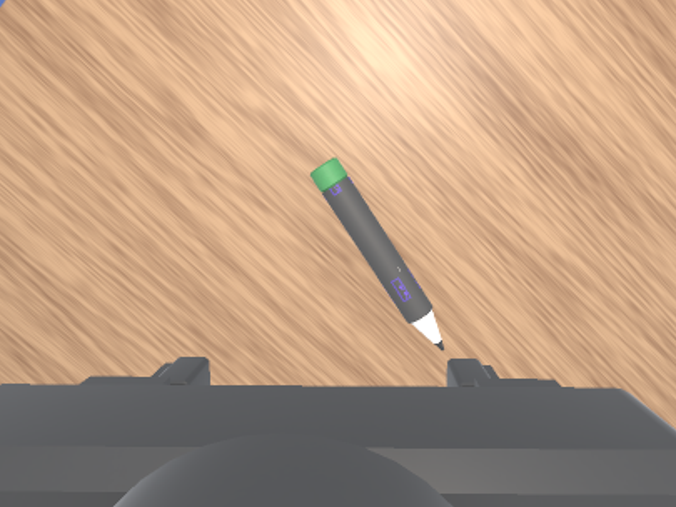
The lateral shift required before the jaws line up with the marker at pixel (376, 247) is 17 millimetres to the right.
The lateral shift required before the jaws line up with the spot at pixel (269, 29) is 37 millimetres to the left.
The lateral shift required before the jaws line up with the spot at pixel (14, 90) is 173 millimetres to the left.
The lateral shift required before the jaws line up with the spot at pixel (504, 85) is 84 millimetres to the right.
The forward offset of the marker at pixel (376, 247) from the gripper's fingertips along the tool axis is 111 millimetres.
The approach depth from the fingertips to the spot at pixel (504, 85) is about 124 millimetres.
As far as I can tell, the spot at pixel (14, 90) is 257 millimetres from the camera.
